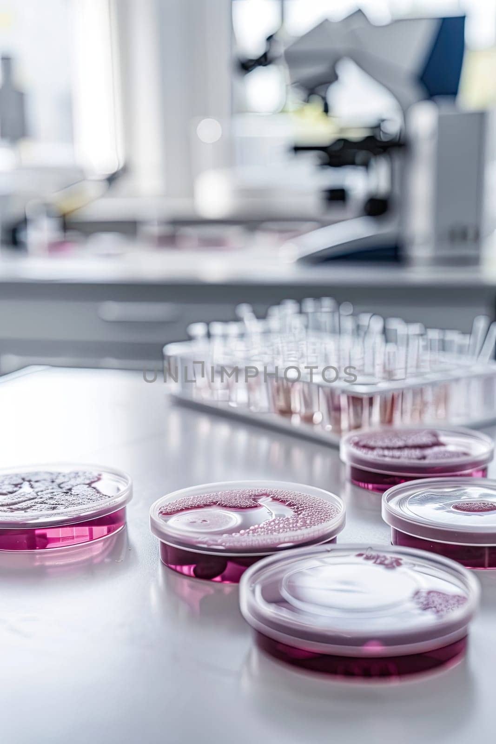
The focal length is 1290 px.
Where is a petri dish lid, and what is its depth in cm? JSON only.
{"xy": [360, 601], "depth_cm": 50.2}
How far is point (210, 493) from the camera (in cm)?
57.2
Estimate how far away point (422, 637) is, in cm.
48.9
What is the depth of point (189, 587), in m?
0.54
